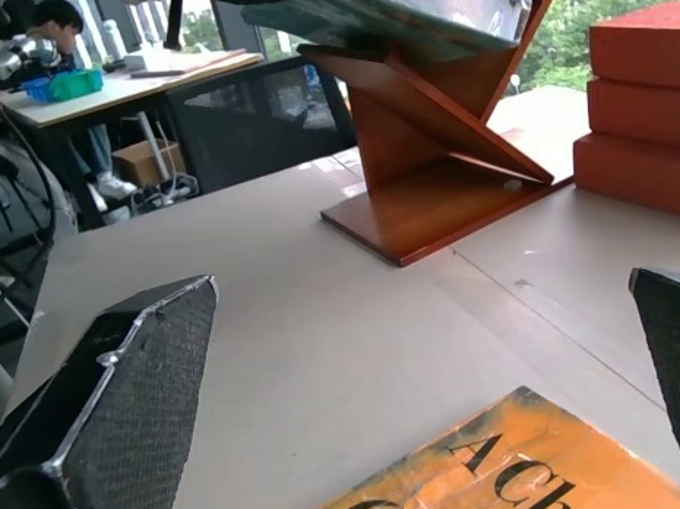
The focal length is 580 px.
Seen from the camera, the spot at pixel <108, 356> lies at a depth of 7.1 centimetres.
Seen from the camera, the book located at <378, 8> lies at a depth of 38.6 centimetres.
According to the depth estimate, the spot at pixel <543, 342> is 36.8 centimetres from the camera.
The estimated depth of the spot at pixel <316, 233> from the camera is 60.3 centimetres.
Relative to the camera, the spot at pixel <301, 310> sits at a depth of 47.9 centimetres.
